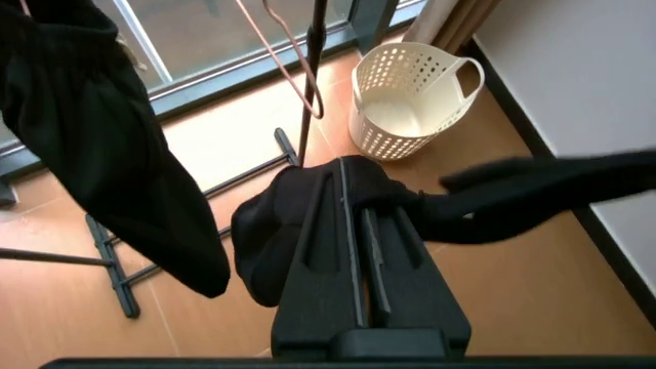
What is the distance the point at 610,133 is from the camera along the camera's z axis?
1165mm

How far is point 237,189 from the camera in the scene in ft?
4.29

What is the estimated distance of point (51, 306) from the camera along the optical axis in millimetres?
1127

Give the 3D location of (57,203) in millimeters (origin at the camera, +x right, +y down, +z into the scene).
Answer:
(-995, 71, 1233)

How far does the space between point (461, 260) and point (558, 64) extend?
820 mm

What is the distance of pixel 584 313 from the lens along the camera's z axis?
131.5cm

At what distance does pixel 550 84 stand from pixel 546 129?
19.9 cm

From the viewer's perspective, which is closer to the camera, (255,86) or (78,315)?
(78,315)

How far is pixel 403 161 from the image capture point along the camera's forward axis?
4.709ft

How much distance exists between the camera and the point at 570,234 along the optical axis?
1386mm

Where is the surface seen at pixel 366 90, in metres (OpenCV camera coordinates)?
(0.173, -0.392, 1.393)

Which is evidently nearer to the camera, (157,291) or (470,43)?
(157,291)

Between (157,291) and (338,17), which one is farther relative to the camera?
(338,17)

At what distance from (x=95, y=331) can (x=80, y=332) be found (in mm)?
48

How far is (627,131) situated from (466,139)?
1.773ft

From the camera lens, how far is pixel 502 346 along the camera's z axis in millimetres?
1252

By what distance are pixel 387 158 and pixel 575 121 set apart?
723 mm

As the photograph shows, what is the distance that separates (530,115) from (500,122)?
12.6 cm

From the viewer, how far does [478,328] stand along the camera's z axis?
4.131 feet

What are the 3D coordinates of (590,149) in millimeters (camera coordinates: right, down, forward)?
(1013, -135, 1256)

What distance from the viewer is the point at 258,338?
1.17 m
